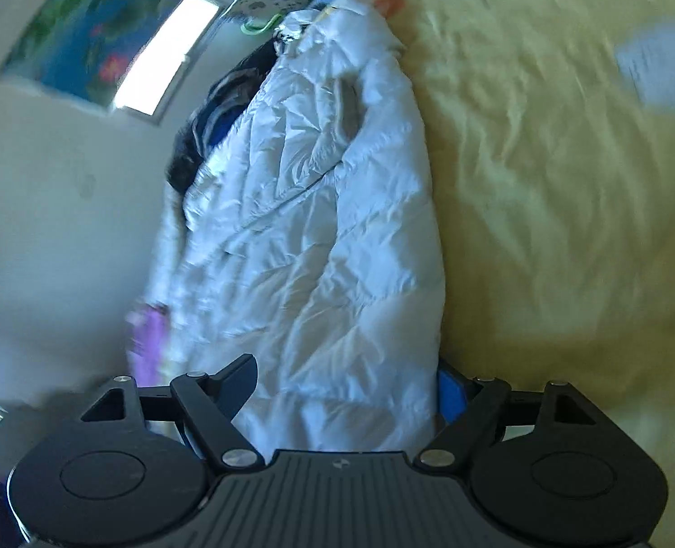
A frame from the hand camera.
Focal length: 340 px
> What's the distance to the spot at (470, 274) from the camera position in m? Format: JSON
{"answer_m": 0.154}
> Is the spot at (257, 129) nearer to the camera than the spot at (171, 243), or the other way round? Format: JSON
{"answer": "spot at (257, 129)"}
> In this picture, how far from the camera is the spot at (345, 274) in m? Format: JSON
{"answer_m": 0.203}
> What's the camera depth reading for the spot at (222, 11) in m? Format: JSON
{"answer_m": 1.879}
